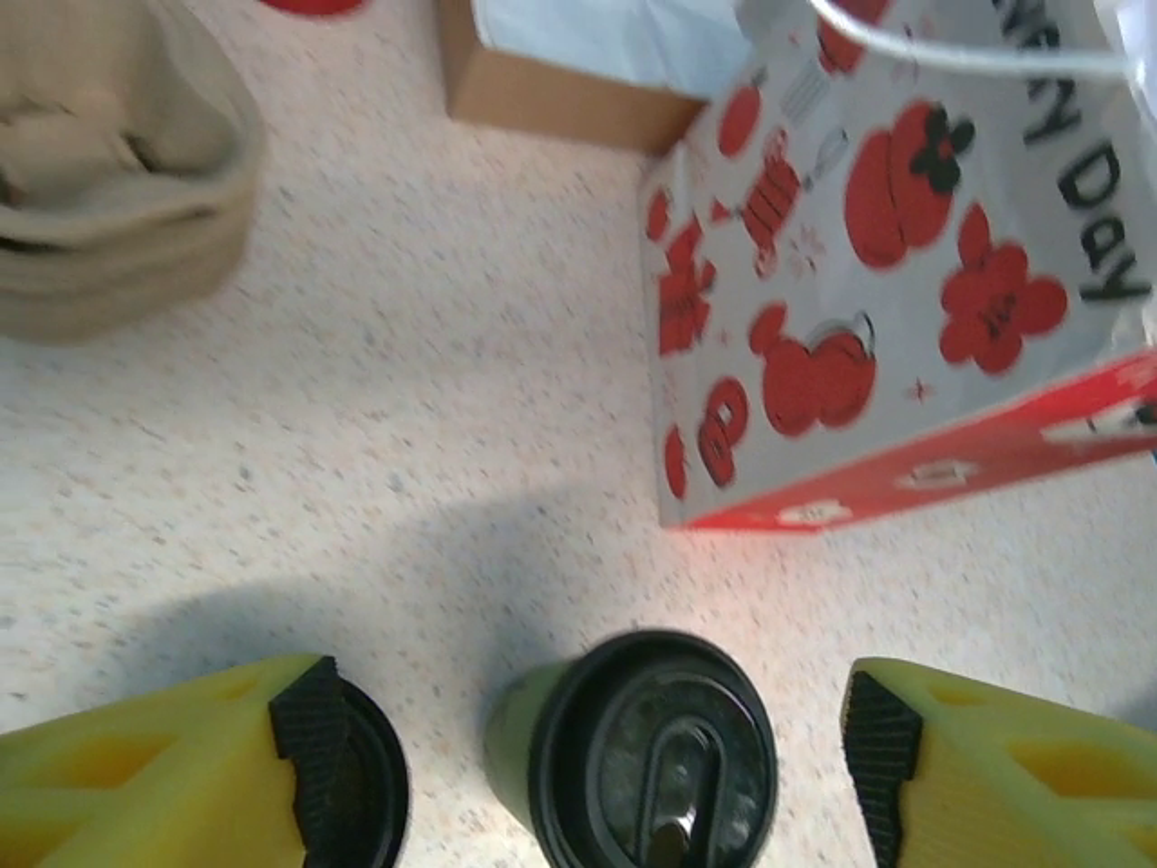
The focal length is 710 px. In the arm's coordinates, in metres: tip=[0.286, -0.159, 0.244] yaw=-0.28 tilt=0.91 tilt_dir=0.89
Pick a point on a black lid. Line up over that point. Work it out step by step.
Black lid: at (653, 776)
Where the gripper would land: (340, 684)
Gap right in the picture: about 0.077 m
Gap up in the picture: about -0.025 m
Picture right, in the arm's axes = (cos(yaw), sin(yaw)) = (cos(-0.28), sin(-0.28)) = (0.961, -0.276)
Picture up, in the arm's axes = (-sin(yaw), cos(yaw)) = (0.276, 0.961)
Move = gap right * picture right + gap up * picture up = 0.077 * (0.961, -0.276) + (-0.025) * (0.276, 0.961) = (0.067, -0.045) m
Target = tip + move = (0.286, -0.159) + (0.067, -0.045) = (0.353, -0.204) m
Length of the move = sqrt(0.067^2 + (-0.045)^2) = 0.081 m
Already lined up (within 0.02 m)? 0.081 >= 0.02, so no
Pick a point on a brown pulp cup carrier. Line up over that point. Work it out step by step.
Brown pulp cup carrier: at (134, 136)
Where the gripper would land: (340, 684)
Gap right in the picture: about -0.107 m
Gap up in the picture: about 0.195 m
Picture right, in the arm's axes = (cos(yaw), sin(yaw)) = (cos(-0.28), sin(-0.28)) = (0.961, -0.276)
Picture up, in the arm's axes = (-sin(yaw), cos(yaw)) = (0.276, 0.961)
Move = gap right * picture right + gap up * picture up = -0.107 * (0.961, -0.276) + 0.195 * (0.276, 0.961) = (-0.049, 0.217) m
Target = tip + move = (0.286, -0.159) + (-0.049, 0.217) = (0.237, 0.058) m
Length of the move = sqrt((-0.049)^2 + 0.217^2) = 0.222 m
Already lined up (within 0.02 m)? 0.222 >= 0.02, so no
